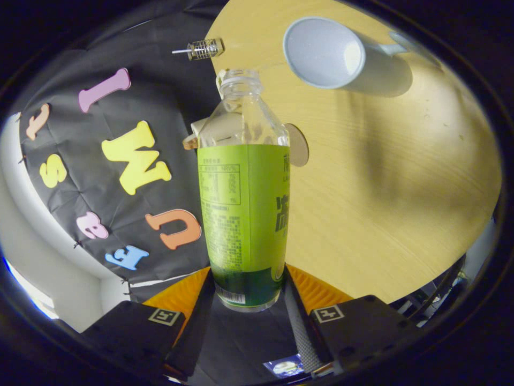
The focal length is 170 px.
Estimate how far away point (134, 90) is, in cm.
48.2
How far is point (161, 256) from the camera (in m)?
1.05
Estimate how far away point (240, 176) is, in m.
0.09
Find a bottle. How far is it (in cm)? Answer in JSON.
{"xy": [242, 137], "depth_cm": 8.4}
